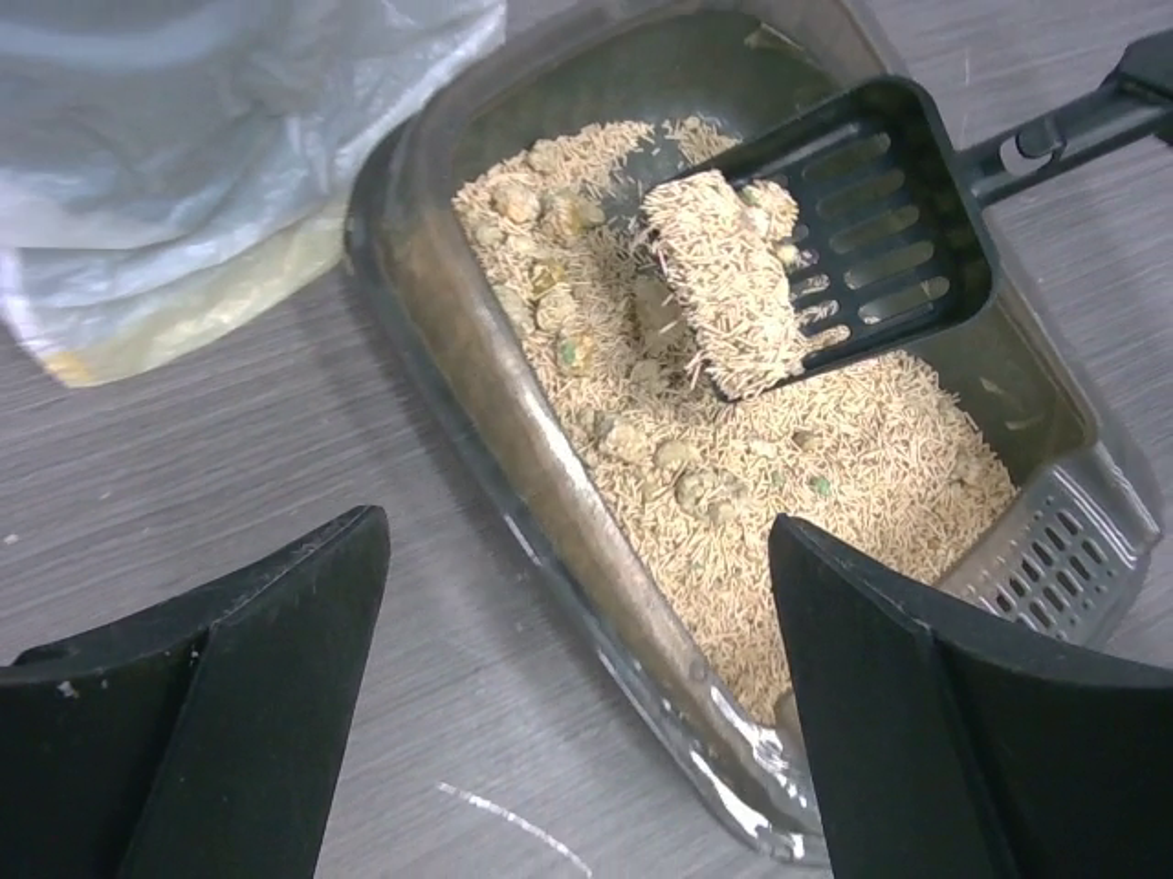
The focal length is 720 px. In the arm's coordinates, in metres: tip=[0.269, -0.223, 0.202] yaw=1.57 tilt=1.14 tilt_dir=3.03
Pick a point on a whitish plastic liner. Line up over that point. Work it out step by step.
Whitish plastic liner: at (220, 149)
Spot straight below the gripper: (483, 574)
Error right in the picture ≈ -0.112 m
Error up in the picture ≈ 0.146 m
Picture right, in the arm's axes = (cos(yaw), sin(yaw)) = (cos(1.57), sin(1.57)) = (0.001, 1.000)
Picture up, in the arm's axes = (-sin(yaw), cos(yaw)) = (-1.000, 0.001)
Move = error right × picture right + error up × picture up = -0.112 × (0.001, 1.000) + 0.146 × (-1.000, 0.001) = (-0.146, -0.112) m
New position = tip + move = (0.269, -0.223) + (-0.146, -0.112) = (0.123, -0.335) m
Length of the move = √((-0.146)² + (-0.112)²) = 0.184 m
Lined up already (within 0.02 m)? 0.184 ≥ 0.02, so no
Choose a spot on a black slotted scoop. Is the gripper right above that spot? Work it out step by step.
Black slotted scoop: at (880, 224)
Spot straight below the gripper: (483, 574)
Error right in the picture ≈ 0.135 m
Error up in the picture ≈ 0.131 m
Picture right, in the arm's axes = (cos(yaw), sin(yaw)) = (cos(1.57), sin(1.57)) = (0.001, 1.000)
Picture up, in the arm's axes = (-sin(yaw), cos(yaw)) = (-1.000, 0.001)
Move = error right × picture right + error up × picture up = 0.135 × (0.001, 1.000) + 0.131 × (-1.000, 0.001) = (-0.131, 0.135) m
New position = tip + move = (0.269, -0.223) + (-0.131, 0.135) = (0.138, -0.088) m
Length of the move = √((-0.131)² + 0.135²) = 0.188 m
Lined up (within 0.02 m)? 0.188 ≥ 0.02, so no
